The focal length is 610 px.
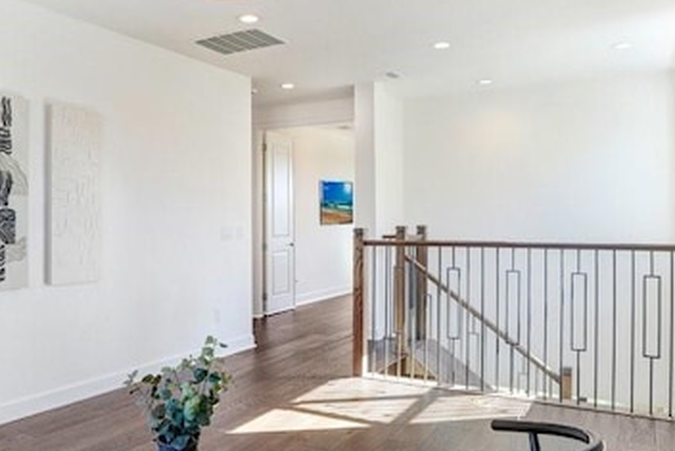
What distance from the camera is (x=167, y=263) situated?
504cm

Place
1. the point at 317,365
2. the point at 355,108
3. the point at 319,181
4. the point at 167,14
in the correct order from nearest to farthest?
the point at 167,14
the point at 317,365
the point at 355,108
the point at 319,181

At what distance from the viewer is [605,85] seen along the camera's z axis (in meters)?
6.74

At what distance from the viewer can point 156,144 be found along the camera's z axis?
491cm

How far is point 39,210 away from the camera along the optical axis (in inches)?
153

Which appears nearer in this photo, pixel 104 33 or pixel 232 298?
pixel 104 33

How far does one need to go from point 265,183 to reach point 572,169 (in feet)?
11.9

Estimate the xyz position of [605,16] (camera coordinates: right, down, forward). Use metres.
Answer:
(1.88, -1.50, 4.59)

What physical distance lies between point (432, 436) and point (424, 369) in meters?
2.32

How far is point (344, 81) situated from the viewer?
6.42m

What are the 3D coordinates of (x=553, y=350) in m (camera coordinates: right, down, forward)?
(2.35, 1.38, 7.14)

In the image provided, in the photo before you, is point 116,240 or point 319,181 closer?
point 116,240

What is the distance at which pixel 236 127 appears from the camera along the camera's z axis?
590cm

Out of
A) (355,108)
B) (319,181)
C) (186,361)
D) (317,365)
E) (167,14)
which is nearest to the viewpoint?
(186,361)

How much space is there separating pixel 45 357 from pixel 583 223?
5.53 meters

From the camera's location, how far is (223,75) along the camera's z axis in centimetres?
572

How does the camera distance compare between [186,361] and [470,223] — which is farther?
[470,223]

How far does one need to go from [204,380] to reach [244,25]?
342 cm

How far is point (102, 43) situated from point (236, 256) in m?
2.40

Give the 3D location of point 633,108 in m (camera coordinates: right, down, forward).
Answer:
(2.99, -1.21, 6.64)

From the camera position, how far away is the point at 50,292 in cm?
399

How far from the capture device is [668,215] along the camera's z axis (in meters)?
6.56

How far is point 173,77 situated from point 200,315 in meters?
2.11
